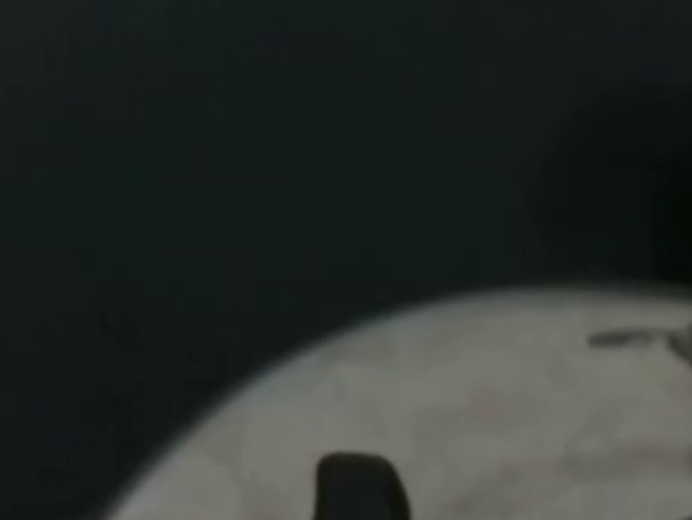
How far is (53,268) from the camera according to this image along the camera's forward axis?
30.0 centimetres

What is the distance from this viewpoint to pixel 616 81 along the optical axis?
342 millimetres

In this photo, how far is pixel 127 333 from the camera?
0.286 m

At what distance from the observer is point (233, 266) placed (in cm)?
29.9

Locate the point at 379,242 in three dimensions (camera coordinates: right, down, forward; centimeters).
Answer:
(0.8, -0.4, 30.4)

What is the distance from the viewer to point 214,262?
30.0 centimetres

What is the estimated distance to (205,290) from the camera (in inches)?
11.60

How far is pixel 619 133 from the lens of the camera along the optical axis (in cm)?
32.9

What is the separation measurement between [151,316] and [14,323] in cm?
3.1

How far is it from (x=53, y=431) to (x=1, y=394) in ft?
0.053

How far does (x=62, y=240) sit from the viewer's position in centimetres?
30.6

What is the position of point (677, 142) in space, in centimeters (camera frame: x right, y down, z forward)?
(7.9, -2.8, 32.6)

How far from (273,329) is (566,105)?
102 mm

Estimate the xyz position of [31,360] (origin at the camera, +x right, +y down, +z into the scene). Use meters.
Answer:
(-0.069, 0.022, 0.283)

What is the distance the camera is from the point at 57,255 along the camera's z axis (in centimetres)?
30.2
